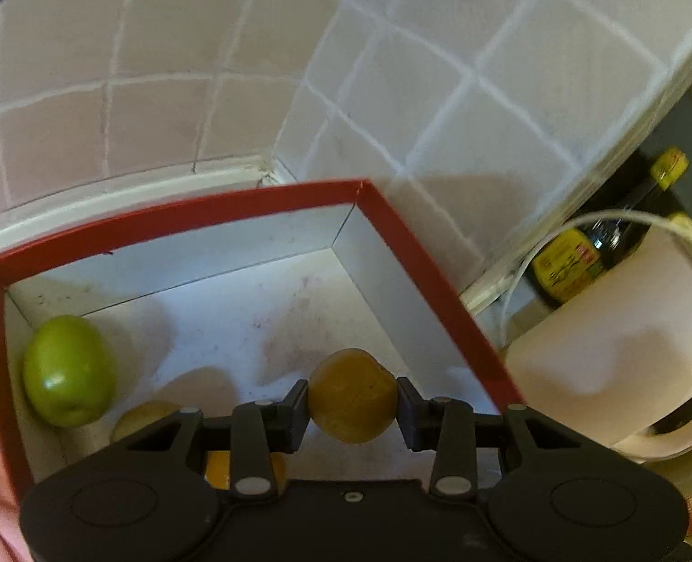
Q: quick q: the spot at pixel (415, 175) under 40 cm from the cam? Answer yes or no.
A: yes
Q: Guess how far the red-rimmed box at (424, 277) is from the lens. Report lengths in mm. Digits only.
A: 201
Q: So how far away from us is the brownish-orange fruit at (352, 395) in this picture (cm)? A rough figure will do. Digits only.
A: 13
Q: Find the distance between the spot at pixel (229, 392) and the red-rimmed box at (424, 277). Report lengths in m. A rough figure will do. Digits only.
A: 0.13
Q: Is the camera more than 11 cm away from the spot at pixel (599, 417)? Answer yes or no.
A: yes
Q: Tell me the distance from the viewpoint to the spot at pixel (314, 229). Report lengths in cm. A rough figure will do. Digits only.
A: 23
